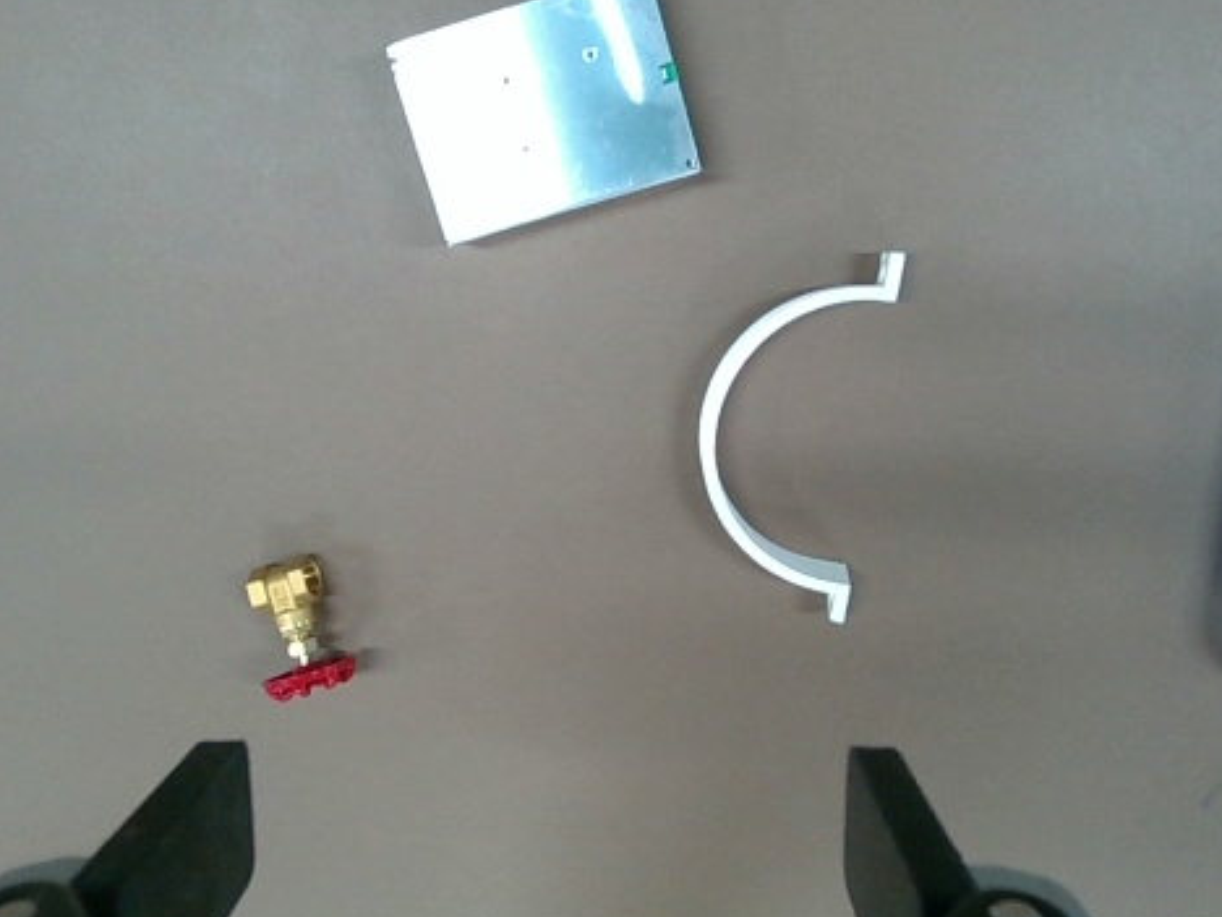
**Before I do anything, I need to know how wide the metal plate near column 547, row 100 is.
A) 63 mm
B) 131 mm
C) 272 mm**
B) 131 mm

